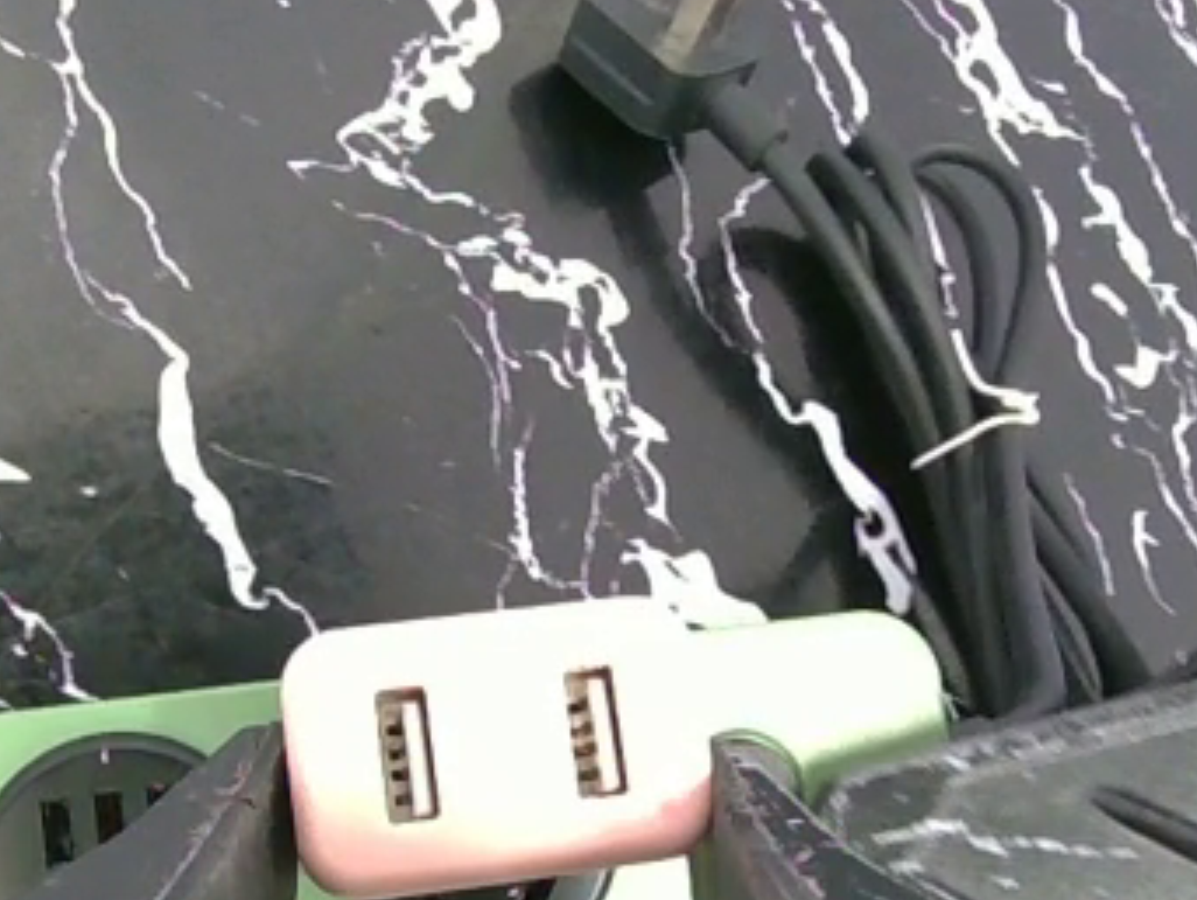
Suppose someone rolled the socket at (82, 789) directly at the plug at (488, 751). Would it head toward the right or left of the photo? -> right
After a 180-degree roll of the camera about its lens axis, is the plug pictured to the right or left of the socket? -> left
